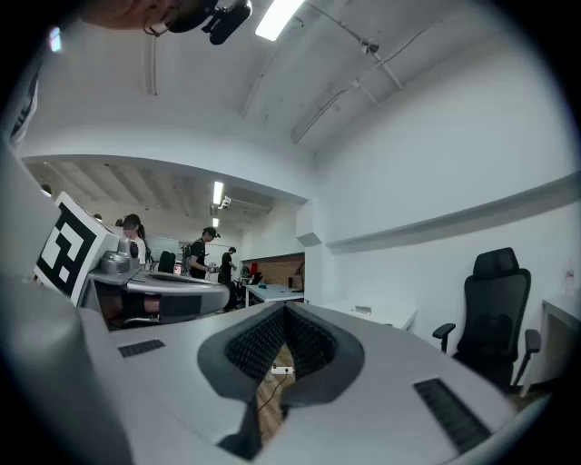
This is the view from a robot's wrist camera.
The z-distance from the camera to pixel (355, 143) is 5.0 ft.
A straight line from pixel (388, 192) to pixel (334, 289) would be 4.4 ft long.
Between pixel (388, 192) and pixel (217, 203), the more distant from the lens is pixel (217, 203).
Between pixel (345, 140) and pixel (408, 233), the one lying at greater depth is pixel (345, 140).
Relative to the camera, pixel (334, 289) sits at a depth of 5.6 ft.
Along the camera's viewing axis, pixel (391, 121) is 3.5 ft out.
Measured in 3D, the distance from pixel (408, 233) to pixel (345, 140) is 5.0 ft.
